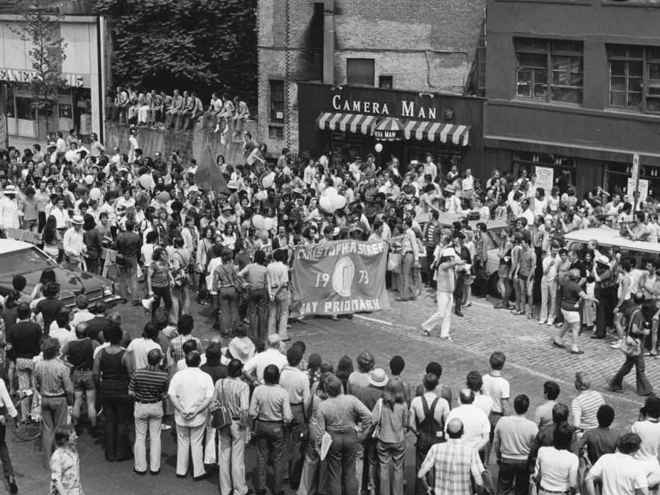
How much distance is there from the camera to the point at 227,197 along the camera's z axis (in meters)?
25.7

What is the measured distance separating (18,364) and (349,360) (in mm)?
4661

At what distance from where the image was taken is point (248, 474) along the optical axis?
14266 millimetres

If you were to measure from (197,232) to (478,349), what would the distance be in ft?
20.4

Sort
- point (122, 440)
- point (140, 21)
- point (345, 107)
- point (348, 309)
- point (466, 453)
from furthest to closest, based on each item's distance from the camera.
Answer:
point (140, 21), point (345, 107), point (348, 309), point (122, 440), point (466, 453)

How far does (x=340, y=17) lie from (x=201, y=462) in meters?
27.8

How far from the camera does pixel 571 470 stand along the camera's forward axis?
11381 millimetres

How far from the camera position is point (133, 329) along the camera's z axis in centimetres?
2086

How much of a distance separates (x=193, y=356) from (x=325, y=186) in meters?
15.3

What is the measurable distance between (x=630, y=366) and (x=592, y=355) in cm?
228

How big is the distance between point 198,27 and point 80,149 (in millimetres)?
13047

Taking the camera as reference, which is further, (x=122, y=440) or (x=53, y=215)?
(x=53, y=215)

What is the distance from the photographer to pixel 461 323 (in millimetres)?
21298

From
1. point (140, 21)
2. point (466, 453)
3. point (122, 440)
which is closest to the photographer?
point (466, 453)

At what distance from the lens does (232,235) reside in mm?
21283

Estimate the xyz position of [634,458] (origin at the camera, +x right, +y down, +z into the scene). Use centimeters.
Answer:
(314, 218, 1117)

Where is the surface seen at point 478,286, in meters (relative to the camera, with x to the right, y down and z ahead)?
(3.17, 0.84, 23.29)

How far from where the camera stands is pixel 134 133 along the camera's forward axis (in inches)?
1439

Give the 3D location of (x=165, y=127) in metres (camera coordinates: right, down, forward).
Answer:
(-6.14, -4.48, 40.98)

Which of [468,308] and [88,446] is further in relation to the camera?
[468,308]

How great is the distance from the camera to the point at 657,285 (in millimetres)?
18812

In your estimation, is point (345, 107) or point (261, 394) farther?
point (345, 107)

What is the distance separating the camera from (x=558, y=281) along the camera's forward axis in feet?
67.6
